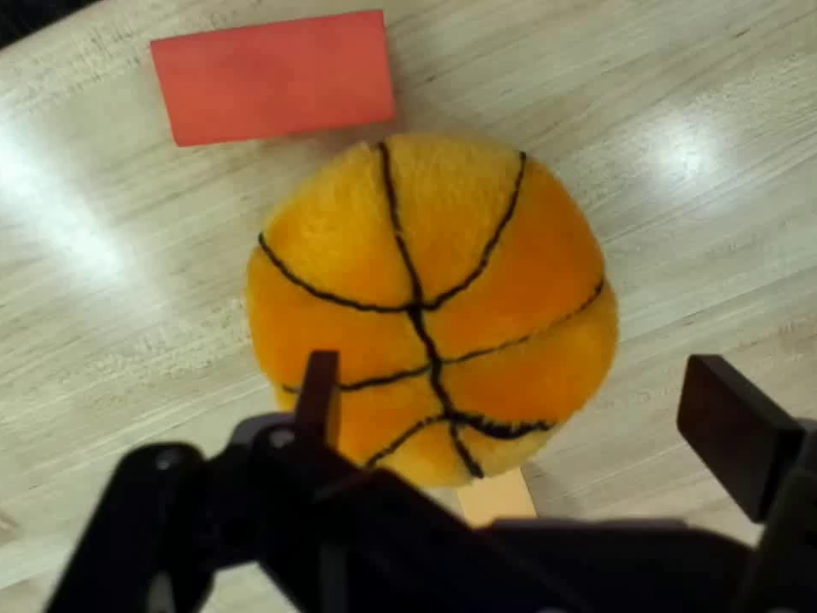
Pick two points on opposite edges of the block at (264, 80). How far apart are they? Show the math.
Physical size ≈ 8.0 cm
Endpoints: (163, 94), (388, 64)
Apparent size = √((388 - 163)² + (94 - 64)²) = 227 px
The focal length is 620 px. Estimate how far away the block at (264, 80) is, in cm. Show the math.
Distance from the camera = focal length · physical size / apparent size = 620 · 8.0 / 227 = 21.9 cm
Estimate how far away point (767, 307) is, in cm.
32.2
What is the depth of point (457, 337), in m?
0.191
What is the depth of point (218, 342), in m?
0.304
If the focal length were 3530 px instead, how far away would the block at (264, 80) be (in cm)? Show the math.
Distance from the camera = focal length · physical size / apparent size = 3530 · 8.0 / 227 = 124.4 cm
